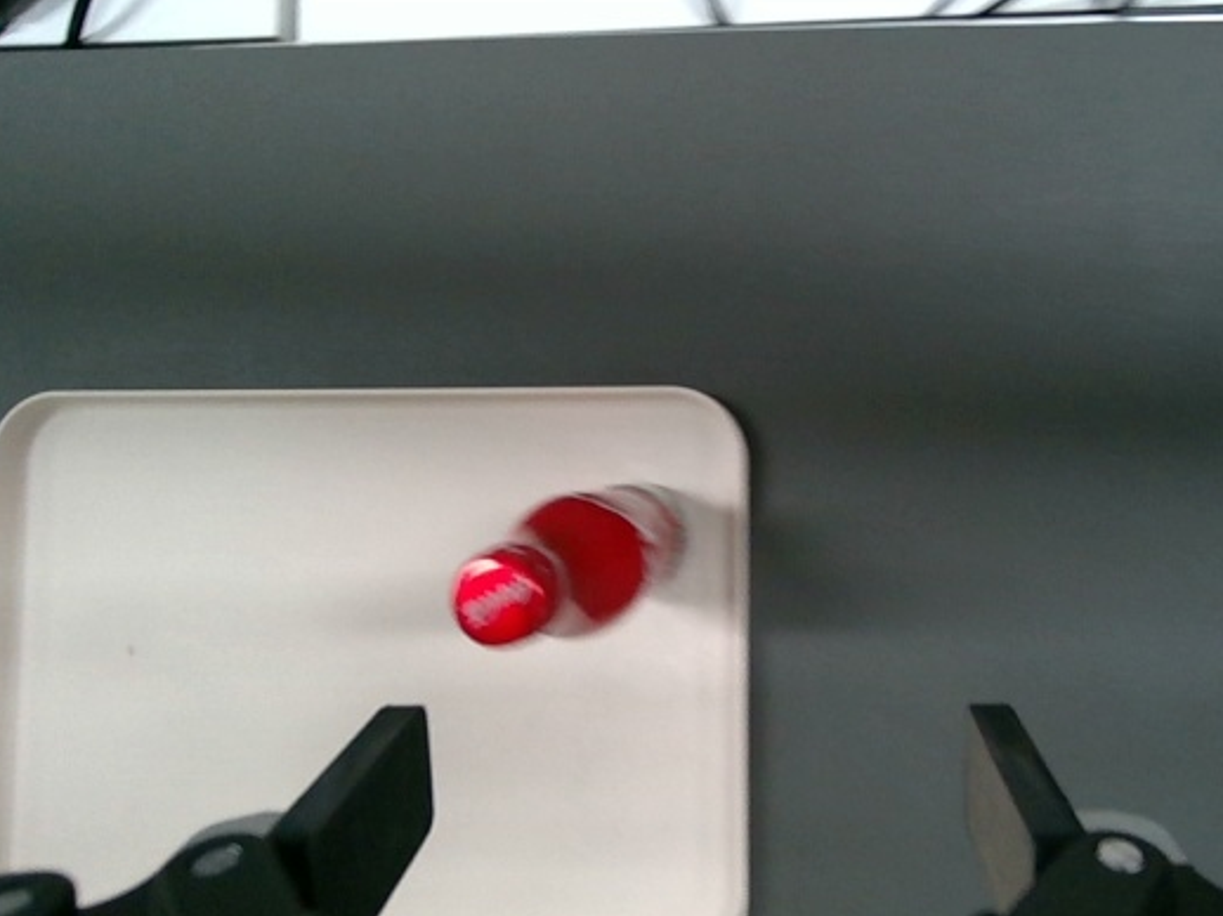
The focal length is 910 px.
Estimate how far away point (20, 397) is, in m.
0.459
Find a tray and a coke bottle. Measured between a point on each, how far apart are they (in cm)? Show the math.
Tray: at (192, 643), depth ~ 44.5 cm
Coke bottle: at (567, 563), depth ~ 28.1 cm
Offset across the image ~ 22.9 cm
Depth offset = 44.5 - 28.1 = 16.4 cm
Straight-line distance = sqrt(offset across the image**2 + depth offset**2) = sqrt(22.9**2 + 16.4**2) = 28.2 cm
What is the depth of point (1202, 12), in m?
0.440
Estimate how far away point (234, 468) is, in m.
0.449
